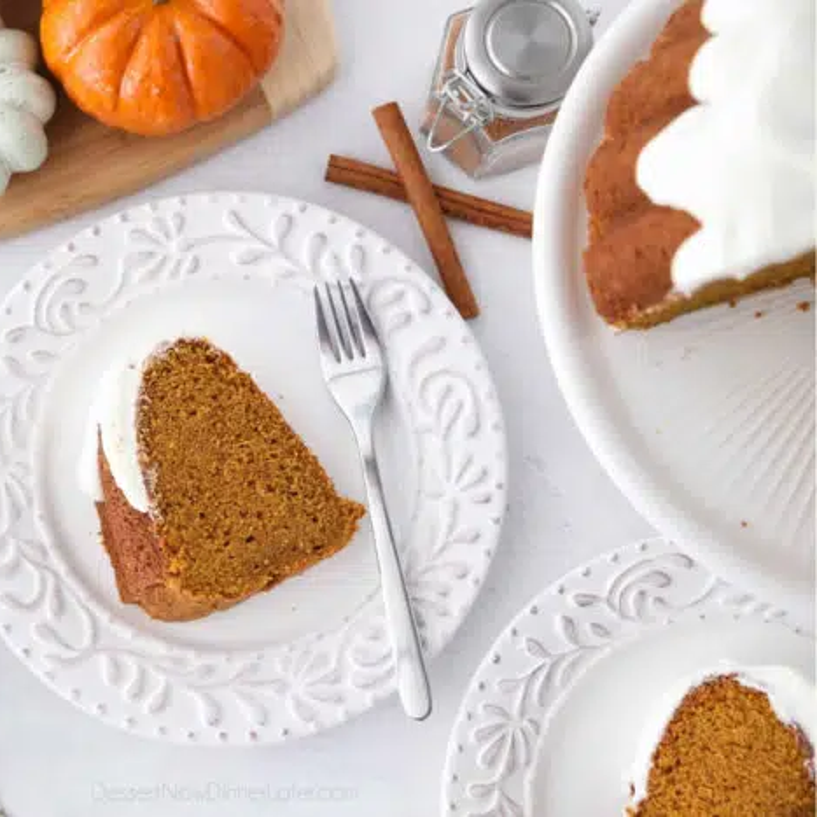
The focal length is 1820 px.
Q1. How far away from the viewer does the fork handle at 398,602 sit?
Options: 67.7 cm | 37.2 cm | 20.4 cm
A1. 67.7 cm

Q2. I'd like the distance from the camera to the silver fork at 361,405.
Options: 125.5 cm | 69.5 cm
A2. 69.5 cm

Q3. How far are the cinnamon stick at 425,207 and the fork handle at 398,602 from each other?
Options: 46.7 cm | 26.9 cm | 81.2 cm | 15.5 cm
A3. 15.5 cm

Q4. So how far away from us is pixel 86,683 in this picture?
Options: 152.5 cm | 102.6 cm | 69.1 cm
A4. 69.1 cm

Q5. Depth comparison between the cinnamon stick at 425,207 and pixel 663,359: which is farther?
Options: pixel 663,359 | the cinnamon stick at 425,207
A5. the cinnamon stick at 425,207

